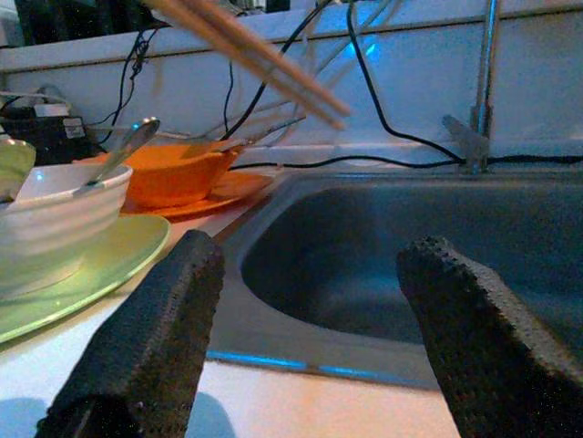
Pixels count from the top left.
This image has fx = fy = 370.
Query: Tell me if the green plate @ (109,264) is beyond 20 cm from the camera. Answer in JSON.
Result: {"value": true}
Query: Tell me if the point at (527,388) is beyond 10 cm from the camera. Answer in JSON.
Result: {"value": false}
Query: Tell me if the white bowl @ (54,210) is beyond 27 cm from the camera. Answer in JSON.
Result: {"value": false}
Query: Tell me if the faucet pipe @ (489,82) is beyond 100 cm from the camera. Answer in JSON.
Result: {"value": false}
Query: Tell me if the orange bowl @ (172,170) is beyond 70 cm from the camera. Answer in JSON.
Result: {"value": false}
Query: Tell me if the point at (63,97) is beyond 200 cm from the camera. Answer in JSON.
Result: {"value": false}
